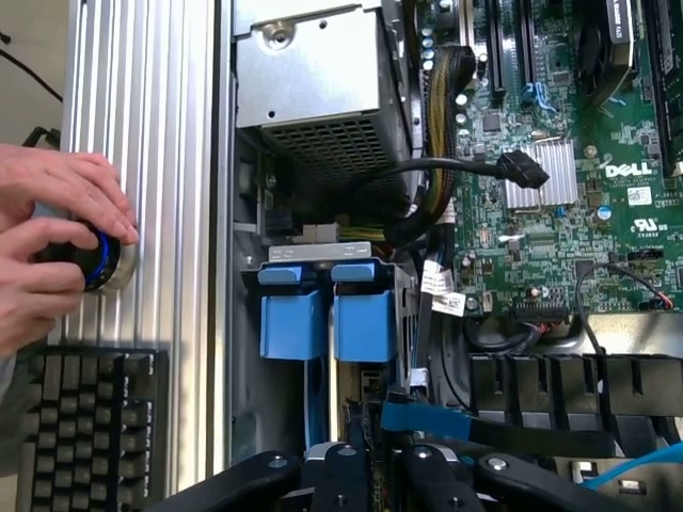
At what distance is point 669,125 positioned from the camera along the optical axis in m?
0.265

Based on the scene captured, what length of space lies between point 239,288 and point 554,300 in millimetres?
209

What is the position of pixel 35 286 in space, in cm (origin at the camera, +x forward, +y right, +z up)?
(30.7, -22.5, -1.9)

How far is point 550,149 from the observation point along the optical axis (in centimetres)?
28.4

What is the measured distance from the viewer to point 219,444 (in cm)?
16.2

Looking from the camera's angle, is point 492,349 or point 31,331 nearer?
point 492,349

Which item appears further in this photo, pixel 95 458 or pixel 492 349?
pixel 95 458

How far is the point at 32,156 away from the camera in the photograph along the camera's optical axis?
338mm

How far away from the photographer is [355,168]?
229 millimetres

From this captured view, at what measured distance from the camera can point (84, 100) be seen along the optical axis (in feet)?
1.394

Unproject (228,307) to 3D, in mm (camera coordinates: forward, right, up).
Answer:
(172, -46, -19)

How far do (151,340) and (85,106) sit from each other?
0.825 ft

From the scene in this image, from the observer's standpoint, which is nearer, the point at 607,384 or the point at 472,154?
the point at 607,384

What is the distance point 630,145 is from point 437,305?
0.176 metres

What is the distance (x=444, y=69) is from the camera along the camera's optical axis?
8.97 inches

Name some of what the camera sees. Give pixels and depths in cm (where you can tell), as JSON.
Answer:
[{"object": "keyboard", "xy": [91, 427], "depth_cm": 33.7}, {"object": "black cable", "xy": [449, 164]}, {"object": "disk", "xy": [365, 326], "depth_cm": 16.8}]

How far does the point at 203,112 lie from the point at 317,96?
0.256 metres

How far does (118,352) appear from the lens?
0.352 meters
